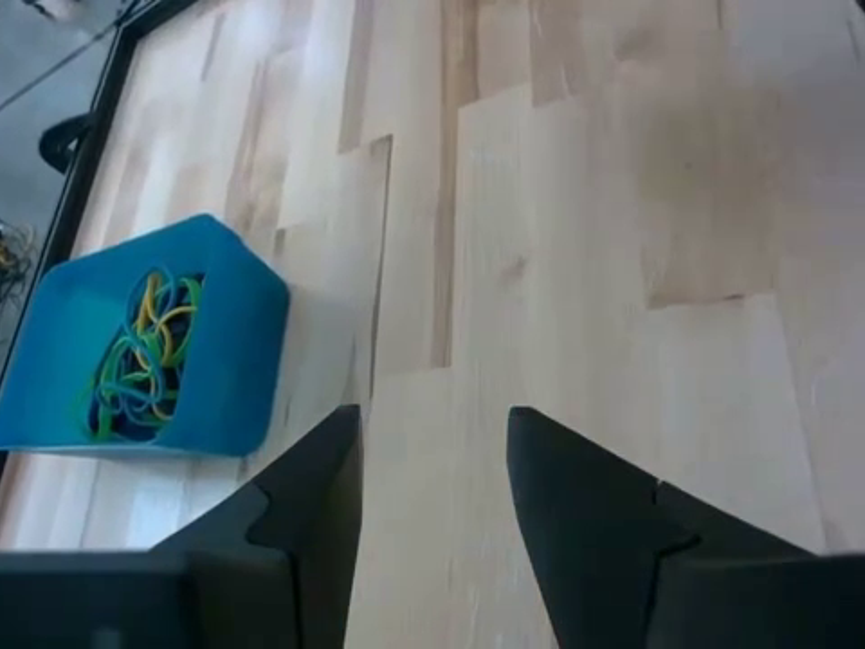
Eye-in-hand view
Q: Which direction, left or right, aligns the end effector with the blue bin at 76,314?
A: Hmm, left.
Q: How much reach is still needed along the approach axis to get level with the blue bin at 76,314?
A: That'd be 29.5 cm.
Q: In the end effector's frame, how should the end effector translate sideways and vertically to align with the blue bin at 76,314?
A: Move the gripper 23.0 cm to the left and 7.6 cm down.
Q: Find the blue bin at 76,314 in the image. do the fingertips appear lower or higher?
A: The fingertips are lower in the image.
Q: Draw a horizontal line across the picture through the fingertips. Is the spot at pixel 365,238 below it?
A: No.
